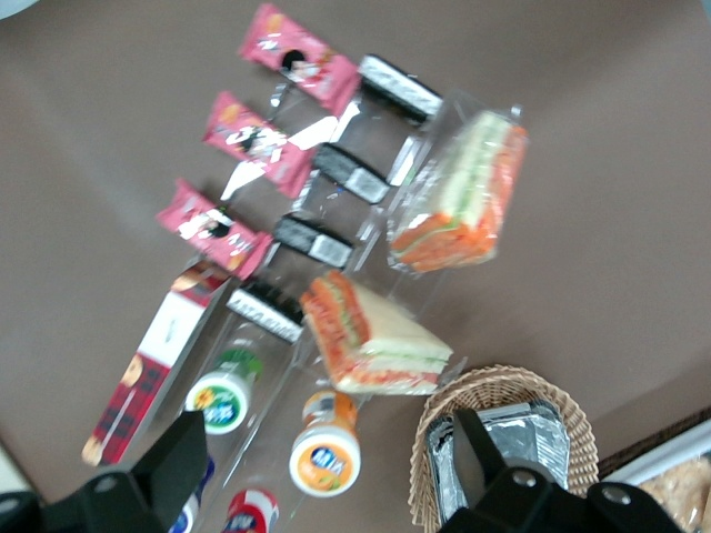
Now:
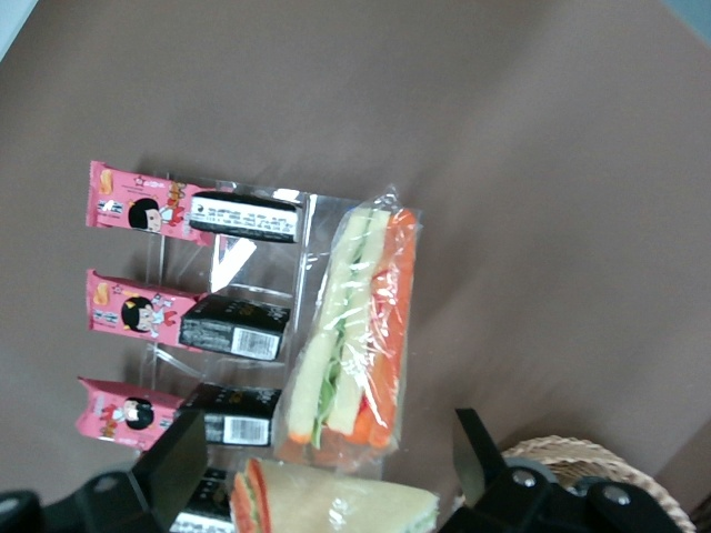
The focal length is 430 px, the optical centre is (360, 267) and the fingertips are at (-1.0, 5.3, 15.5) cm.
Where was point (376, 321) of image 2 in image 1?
[493, 181]
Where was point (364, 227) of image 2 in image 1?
[495, 122]
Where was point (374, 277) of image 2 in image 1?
[498, 154]
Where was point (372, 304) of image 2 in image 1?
[494, 170]
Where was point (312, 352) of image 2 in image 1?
[455, 178]
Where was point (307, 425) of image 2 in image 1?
[451, 213]
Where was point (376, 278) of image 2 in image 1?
[498, 155]
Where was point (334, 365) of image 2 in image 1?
[467, 190]
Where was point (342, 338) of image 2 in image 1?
[475, 179]
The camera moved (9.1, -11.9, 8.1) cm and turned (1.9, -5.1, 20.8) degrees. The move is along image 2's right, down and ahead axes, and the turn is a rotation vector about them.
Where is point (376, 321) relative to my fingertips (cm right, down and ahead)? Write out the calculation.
Same point in image 1: (493, 181)
Lens distortion: small
Without the rotation = (493, 181) rotated by (-1.9, 5.1, -20.8) degrees = (496, 144)
Parallax in y = 144 - 321 = -177 px
Pixels from centre = 144 - 267 = -123 px
Depth = (focal length · move down - pixels from centre · move ahead) / parallax = (430 · (-11.9) - (-123) · 8.1) / (-177) = (-5117 - (-996.3)) / (-177) = -4120.7 / (-177) = 23.3 cm
Right of the camera = (x - centre x) · depth / focal length = (376 - 360) · 23.3 / 430 = 0.9 cm
Down from the camera = (y - centre y) · depth / focal length = (321 - 267) · 23.3 / 430 = 2.9 cm
Offset = (right, down, depth) - fingertips = (0.9, 2.9, 23.3) - (-1.0, 5.3, 15.5) = (1.9, -2.4, 7.8) cm
If I closed now, would that point be between the fingertips? no
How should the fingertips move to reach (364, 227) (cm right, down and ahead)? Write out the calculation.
Same point in image 1: (495, 122)
Lens distortion: small
Without the rotation = (495, 122) rotated by (-1.9, 5.1, -20.8) degrees = (476, 88)
Parallax in y = 88 - 227 = -139 px
Pixels from centre = 88 - 267 = -179 px
Depth = (focal length · move down - pixels from centre · move ahead) / parallax = (430 · (-11.9) - (-179) · 8.1) / (-139) = (-5117 - (-1449.9)) / (-139) = -3667.1 / (-139) = 26.4 cm
Right of the camera = (x - centre x) · depth / focal length = (364 - 360) · 26.4 / 430 = 0.2 cm
Down from the camera = (y - centre y) · depth / focal length = (227 - 267) · 26.4 / 430 = -2.5 cm
Offset = (right, down, depth) - fingertips = (0.2, -2.5, 26.4) - (-1.0, 5.3, 15.5) = (1.2, -7.8, 10.9) cm
If I closed now, would that point be between the fingertips? no
